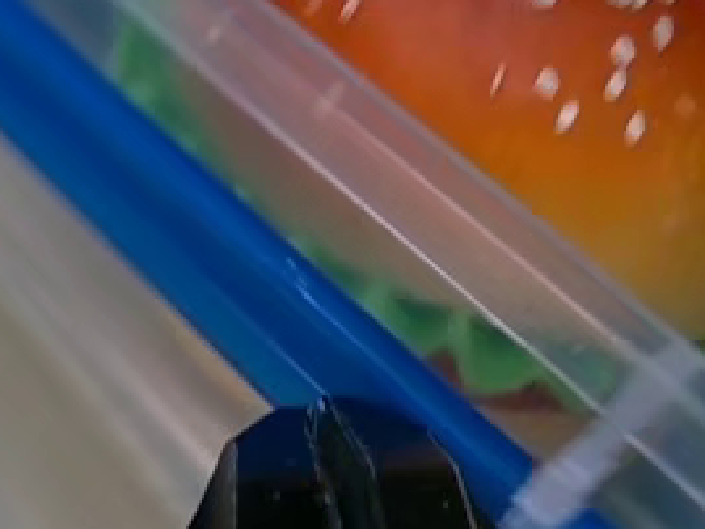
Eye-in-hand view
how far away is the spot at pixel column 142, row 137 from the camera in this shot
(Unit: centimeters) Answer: 11.4 cm
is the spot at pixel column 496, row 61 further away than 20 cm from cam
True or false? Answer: false
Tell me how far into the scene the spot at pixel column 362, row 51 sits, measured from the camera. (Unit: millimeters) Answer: 119 mm
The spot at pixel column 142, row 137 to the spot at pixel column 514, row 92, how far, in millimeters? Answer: 42 mm
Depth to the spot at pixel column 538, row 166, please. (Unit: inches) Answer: 4.7 in
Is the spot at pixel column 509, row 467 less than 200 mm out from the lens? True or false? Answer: true
